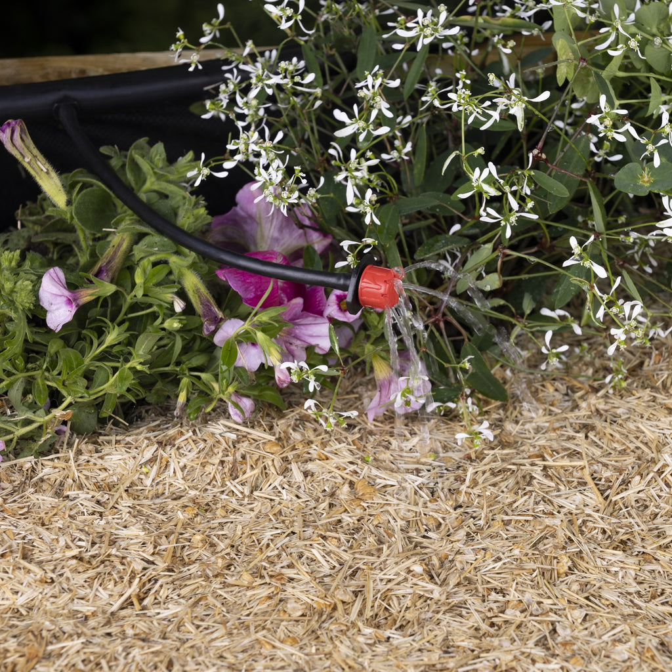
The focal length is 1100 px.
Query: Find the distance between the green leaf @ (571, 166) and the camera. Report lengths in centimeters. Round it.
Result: 44 cm
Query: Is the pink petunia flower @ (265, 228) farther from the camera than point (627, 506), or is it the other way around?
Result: the pink petunia flower @ (265, 228)
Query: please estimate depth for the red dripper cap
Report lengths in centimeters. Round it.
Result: 40 cm
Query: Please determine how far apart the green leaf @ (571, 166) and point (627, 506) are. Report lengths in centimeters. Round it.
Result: 14 cm
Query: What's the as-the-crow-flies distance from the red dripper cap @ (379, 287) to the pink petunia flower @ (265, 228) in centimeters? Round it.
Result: 10 cm
